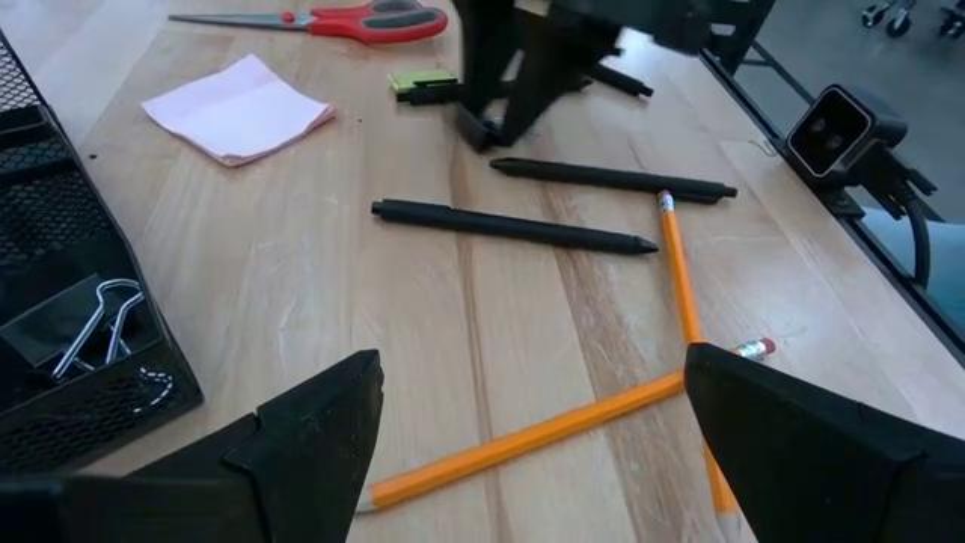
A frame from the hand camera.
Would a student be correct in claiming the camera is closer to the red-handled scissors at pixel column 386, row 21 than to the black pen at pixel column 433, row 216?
No.

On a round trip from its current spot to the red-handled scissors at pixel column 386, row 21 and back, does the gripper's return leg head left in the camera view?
No.

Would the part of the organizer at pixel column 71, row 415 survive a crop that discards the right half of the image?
Yes.

